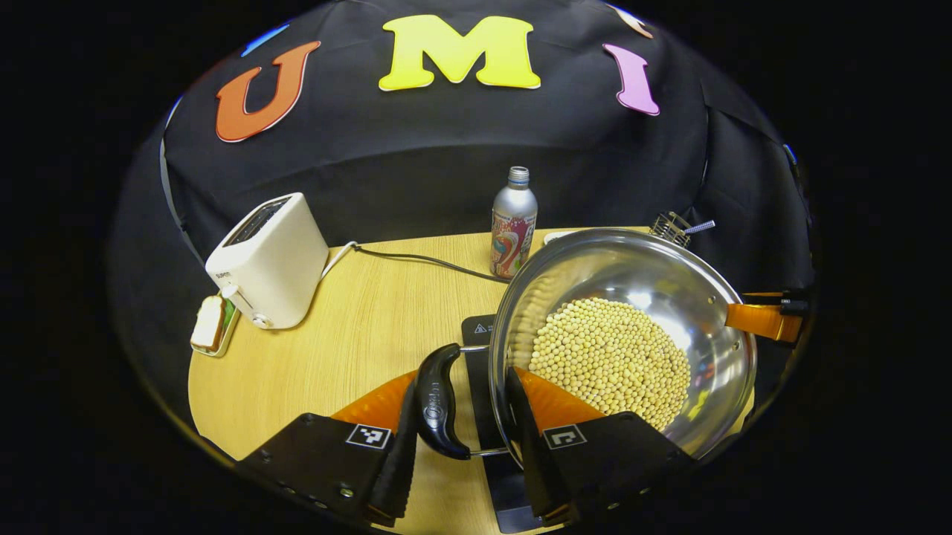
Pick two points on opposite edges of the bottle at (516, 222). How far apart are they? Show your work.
Real span ≈ 5.3 cm
Edge pixels: (492, 222), (534, 223)
Span in the image = √((534 - 492)² + (223 - 222)²) = 42 px
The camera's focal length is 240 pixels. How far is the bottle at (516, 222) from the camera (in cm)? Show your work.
Depth = focal length × real span / span in the image = 240 × 5.3 / 42 = 30.3 cm
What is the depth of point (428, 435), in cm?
8.3
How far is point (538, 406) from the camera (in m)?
0.09
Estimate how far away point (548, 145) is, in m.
0.45
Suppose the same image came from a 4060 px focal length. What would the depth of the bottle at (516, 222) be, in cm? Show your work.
Depth = focal length × real span / span in the image = 4060 × 5.3 / 42 = 512.3 cm
